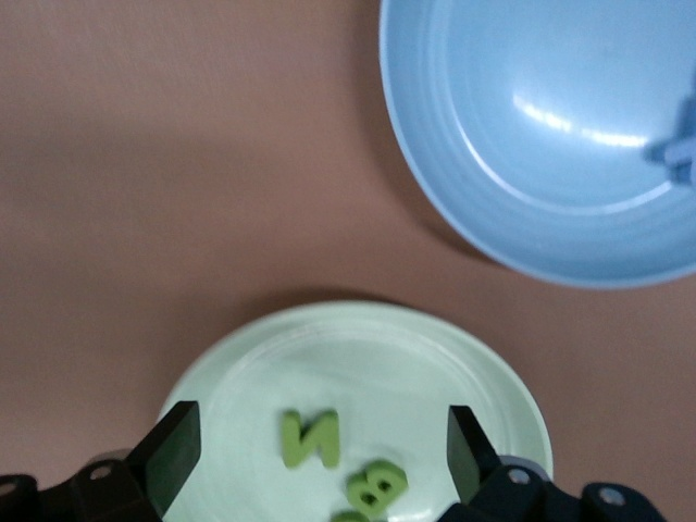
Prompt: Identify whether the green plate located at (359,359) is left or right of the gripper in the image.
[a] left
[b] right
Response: b

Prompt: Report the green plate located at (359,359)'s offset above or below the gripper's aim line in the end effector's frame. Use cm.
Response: 1.1 centimetres up

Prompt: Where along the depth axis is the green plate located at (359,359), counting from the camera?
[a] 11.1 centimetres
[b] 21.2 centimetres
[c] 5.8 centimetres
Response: b

